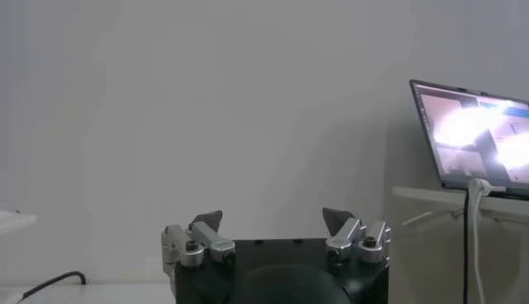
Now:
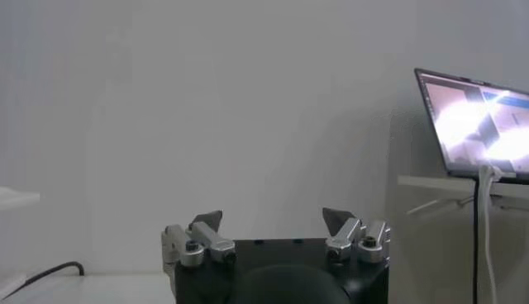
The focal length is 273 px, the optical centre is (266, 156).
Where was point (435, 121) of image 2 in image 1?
[429, 132]
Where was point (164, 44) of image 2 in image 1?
[164, 60]
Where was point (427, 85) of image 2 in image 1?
[422, 96]
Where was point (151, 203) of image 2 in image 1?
[151, 214]
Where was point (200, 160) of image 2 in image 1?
[198, 172]
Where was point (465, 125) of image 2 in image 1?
[461, 135]
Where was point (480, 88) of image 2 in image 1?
[477, 98]
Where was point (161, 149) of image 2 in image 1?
[161, 162]
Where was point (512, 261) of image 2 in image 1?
[512, 272]
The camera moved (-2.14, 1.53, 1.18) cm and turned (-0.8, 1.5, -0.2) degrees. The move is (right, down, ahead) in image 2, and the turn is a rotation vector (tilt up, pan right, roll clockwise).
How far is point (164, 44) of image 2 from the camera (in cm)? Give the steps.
Match in image 1: (164, 60)
Lens distortion: small
Without the rotation = (164, 60) rotated by (0.8, -1.5, 0.2) degrees = (156, 54)
Parallax in y = 54 - 44 = 10 px
Pixels from centre = 54 - 156 = -102 px
Depth = (focal length * move down - pixels from centre * move ahead) / parallax = (273 * 1.53 - (-102) * 1.18) / 10 = (417.69 - (-120.36)) / 10 = 538.05 / 10 = 53.8 cm
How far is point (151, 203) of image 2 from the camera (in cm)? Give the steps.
Match in image 1: (151, 214)
Lens distortion: small
Without the rotation = (151, 214) rotated by (0.8, -1.5, 0.2) degrees = (143, 210)
Parallax in x = 143 - 151 = -8 px, too small to triangulate
Estimated depth: about 51.6 cm
